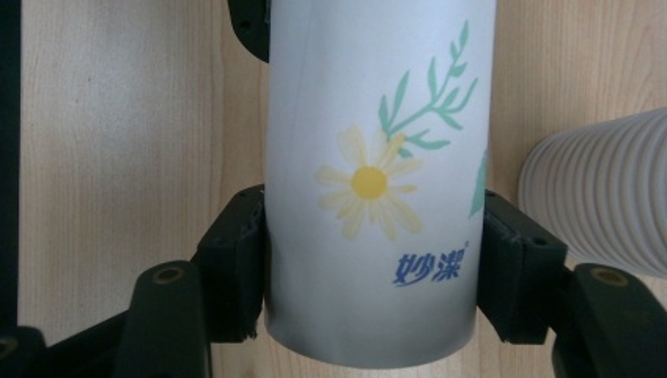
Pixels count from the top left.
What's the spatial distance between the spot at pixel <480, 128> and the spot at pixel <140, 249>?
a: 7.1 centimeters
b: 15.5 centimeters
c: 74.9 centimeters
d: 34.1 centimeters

b

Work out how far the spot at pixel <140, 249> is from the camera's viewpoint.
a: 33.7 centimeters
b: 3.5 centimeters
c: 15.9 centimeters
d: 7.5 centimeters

c

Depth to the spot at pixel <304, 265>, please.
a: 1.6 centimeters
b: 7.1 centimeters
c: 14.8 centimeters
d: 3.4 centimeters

b

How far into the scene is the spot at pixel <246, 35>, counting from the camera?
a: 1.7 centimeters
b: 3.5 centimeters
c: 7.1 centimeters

c

